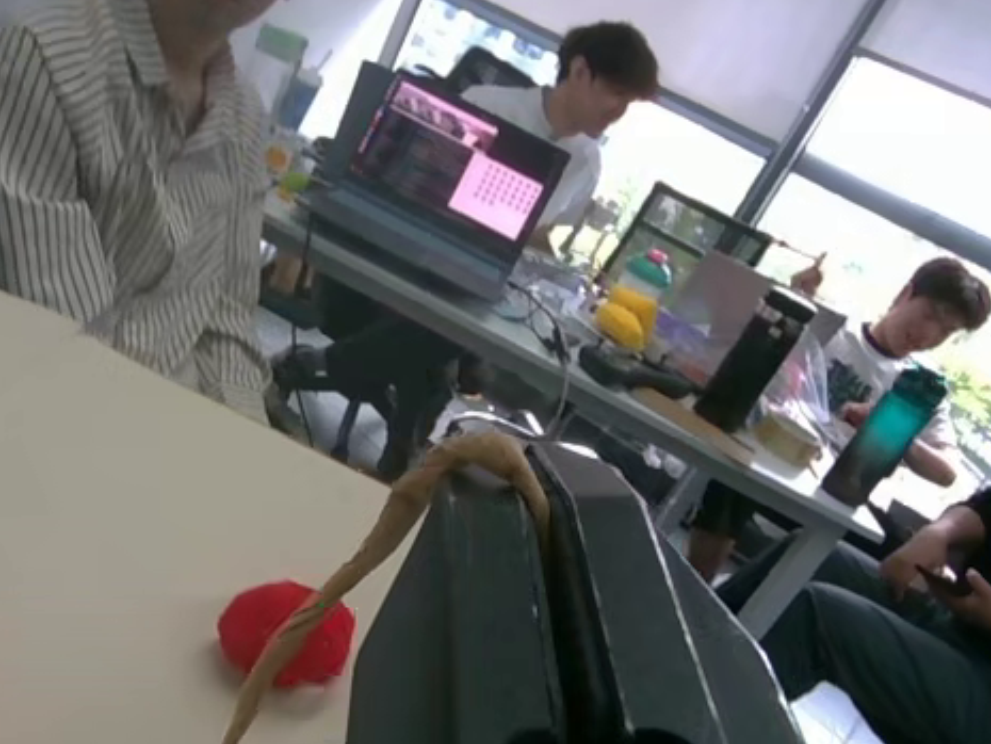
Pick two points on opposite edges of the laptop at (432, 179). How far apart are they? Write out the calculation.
Real size ≈ 39.0 cm
Opposite edges: (337, 134), (534, 228)
Size in the image = sqrt((534 - 337)^2 + (228 - 134)^2) = 218 px
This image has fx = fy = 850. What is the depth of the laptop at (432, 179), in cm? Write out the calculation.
Depth = focal length * real size / size in the image = 850 * 39.0 / 218 = 152.1 cm
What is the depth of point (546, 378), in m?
1.229
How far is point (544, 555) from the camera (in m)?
0.076
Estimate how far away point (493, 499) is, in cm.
7.8
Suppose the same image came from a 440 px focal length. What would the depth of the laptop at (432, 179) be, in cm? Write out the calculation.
Depth = focal length * real size / size in the image = 440 * 39.0 / 218 = 78.7 cm
